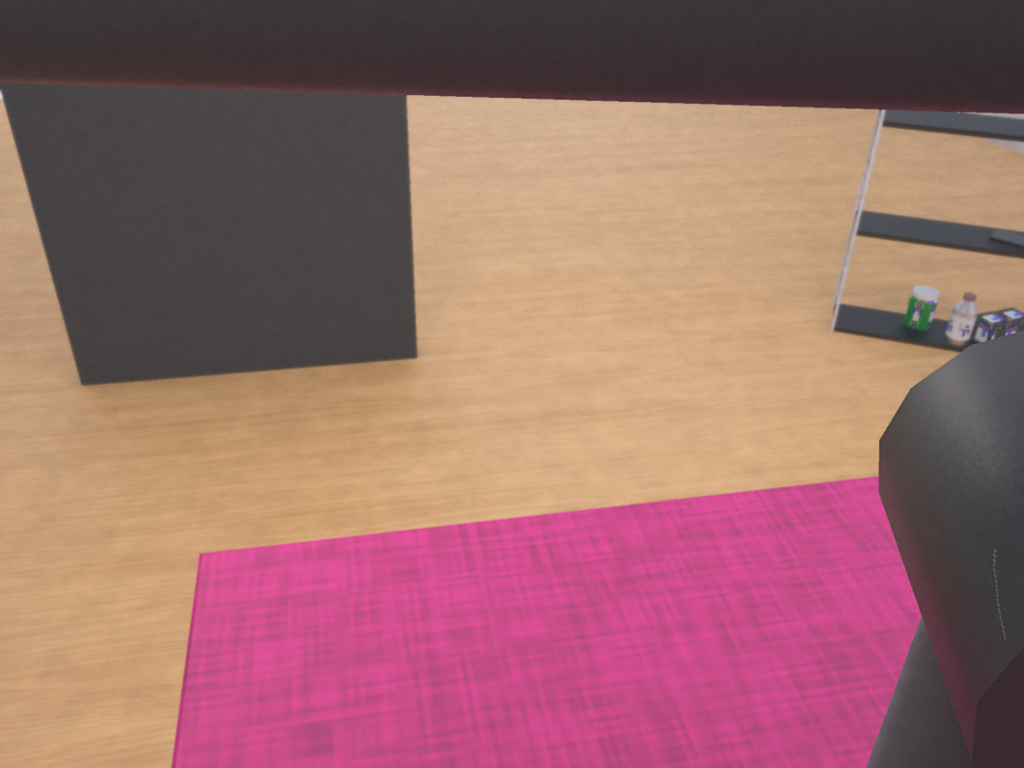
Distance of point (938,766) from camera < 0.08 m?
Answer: No.
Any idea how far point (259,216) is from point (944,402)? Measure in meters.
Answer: Around 1.993 m, point to point.
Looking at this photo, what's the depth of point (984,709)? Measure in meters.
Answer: Around 0.119 m.
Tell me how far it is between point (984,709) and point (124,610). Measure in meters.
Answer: roughly 1.643 m
